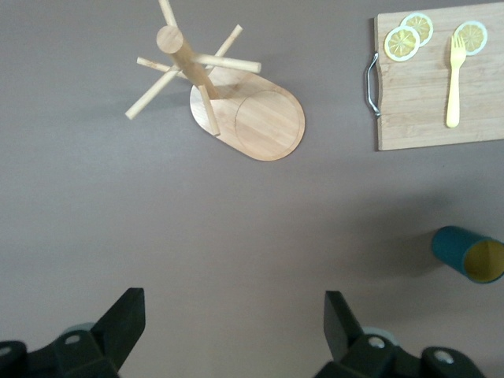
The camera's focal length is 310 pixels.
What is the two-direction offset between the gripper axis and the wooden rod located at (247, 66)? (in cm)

right 0.4, then up 17.2

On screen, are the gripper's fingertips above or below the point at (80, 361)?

above

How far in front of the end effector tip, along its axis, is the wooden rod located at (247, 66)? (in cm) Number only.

14.6

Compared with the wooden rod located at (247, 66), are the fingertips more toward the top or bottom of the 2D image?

bottom

